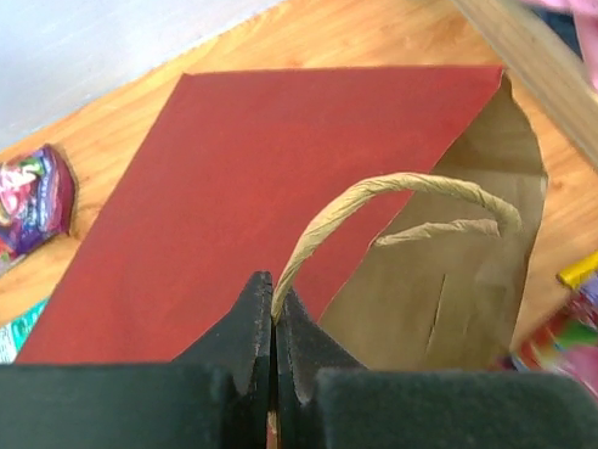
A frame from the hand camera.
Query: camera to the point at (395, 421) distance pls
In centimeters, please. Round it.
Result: 3 cm or so.
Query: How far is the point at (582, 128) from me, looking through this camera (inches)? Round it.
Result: The point at (582, 128) sits about 16 in away.
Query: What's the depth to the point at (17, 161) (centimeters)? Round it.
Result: 49 cm from the camera.
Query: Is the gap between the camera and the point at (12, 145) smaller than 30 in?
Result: Yes.
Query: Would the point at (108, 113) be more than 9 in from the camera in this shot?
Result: Yes.
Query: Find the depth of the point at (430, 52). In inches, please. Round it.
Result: 19 in from the camera.
